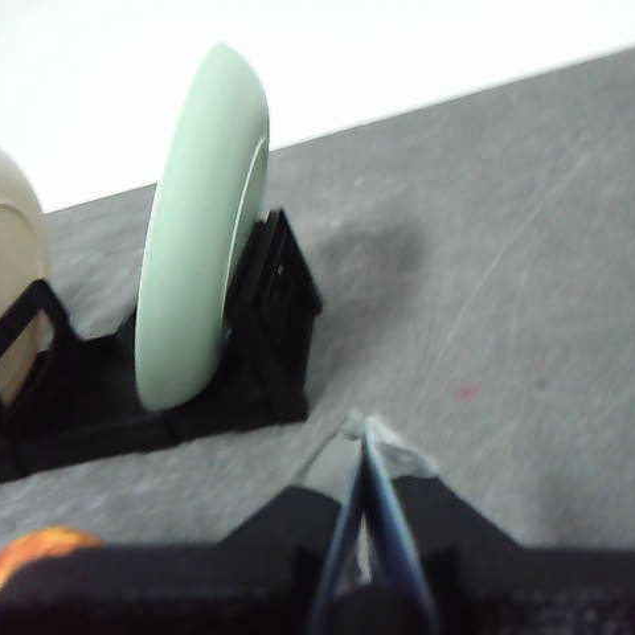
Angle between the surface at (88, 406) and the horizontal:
1 deg
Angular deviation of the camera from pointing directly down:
59 deg
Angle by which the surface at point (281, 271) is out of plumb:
4 deg
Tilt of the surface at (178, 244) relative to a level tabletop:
86 deg
